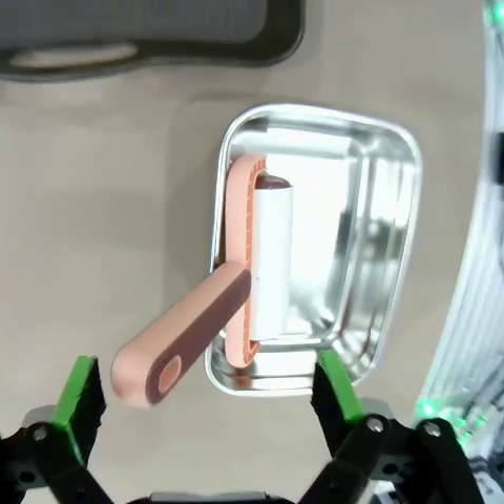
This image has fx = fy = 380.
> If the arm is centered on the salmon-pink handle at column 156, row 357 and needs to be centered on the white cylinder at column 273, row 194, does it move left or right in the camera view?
Right
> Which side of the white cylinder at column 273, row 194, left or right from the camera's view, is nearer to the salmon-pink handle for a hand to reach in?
Left
